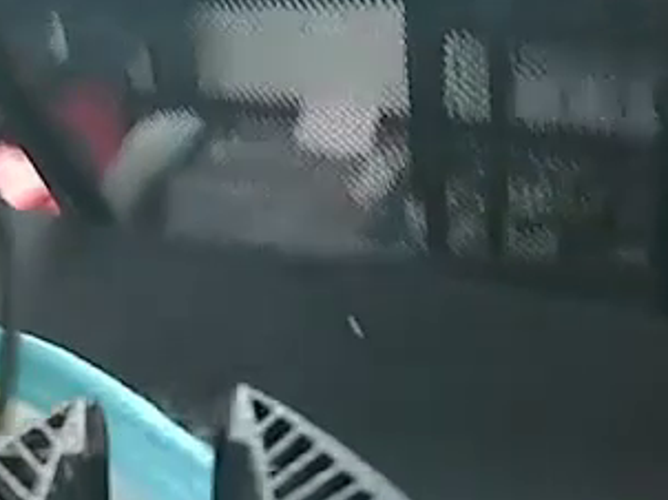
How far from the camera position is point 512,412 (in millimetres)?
408

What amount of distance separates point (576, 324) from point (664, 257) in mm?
156

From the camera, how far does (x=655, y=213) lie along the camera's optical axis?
56.1 centimetres

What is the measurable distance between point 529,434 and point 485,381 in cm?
3.4

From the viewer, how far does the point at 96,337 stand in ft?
1.57

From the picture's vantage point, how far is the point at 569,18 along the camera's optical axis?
476 mm

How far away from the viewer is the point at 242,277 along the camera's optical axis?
50.3 cm

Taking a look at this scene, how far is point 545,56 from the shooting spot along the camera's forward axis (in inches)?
19.61

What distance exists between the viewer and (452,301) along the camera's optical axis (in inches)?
18.46

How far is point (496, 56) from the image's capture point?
1.650 ft

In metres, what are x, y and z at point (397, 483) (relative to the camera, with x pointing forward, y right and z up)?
(0.383, 0.023, -0.087)

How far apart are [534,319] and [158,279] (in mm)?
185

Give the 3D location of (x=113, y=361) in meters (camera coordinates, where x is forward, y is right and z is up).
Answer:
(0.460, -0.102, -0.053)

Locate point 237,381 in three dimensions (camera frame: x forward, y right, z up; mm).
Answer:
(440, -42, -58)

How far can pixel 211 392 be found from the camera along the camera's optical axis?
17.12 inches
